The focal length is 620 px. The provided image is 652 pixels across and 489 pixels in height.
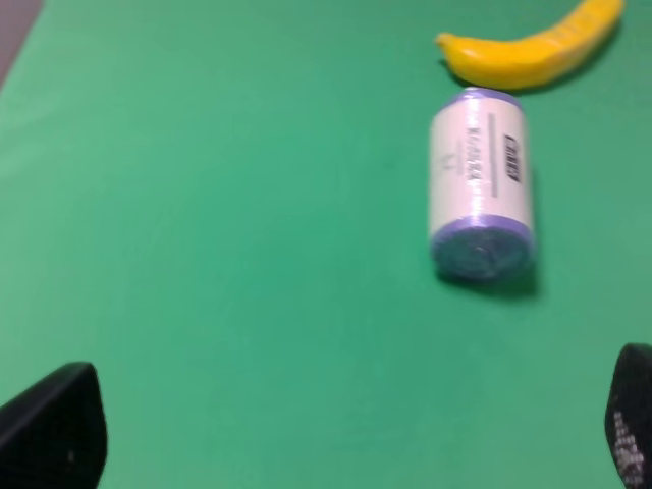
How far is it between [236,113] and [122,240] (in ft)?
0.44

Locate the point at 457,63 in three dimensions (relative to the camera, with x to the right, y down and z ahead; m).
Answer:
(0.104, -0.139, 0.488)

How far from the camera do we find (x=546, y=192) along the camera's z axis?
449 mm

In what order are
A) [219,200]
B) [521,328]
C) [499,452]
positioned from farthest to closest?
[219,200] → [521,328] → [499,452]

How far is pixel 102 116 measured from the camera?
0.47m

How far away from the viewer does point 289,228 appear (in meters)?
0.42

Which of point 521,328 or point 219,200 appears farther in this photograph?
point 219,200

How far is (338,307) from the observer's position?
0.40m

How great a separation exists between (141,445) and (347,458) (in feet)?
0.38

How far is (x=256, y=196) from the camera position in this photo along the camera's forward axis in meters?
0.44

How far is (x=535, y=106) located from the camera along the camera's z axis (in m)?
0.49

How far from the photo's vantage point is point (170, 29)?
0.53 metres

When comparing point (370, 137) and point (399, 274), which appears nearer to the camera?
point (399, 274)

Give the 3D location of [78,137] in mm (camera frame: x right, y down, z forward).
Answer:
(-181, -77, 460)

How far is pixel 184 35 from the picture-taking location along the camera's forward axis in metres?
0.52

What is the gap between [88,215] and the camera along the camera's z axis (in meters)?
0.42

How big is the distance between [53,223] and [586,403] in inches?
14.03

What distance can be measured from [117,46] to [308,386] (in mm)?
327

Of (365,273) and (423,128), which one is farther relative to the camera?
(423,128)

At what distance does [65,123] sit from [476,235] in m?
0.31

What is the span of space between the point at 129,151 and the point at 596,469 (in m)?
0.37

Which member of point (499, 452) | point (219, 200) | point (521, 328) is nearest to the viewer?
point (499, 452)

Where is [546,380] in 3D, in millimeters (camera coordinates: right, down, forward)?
(132, 83, 374)
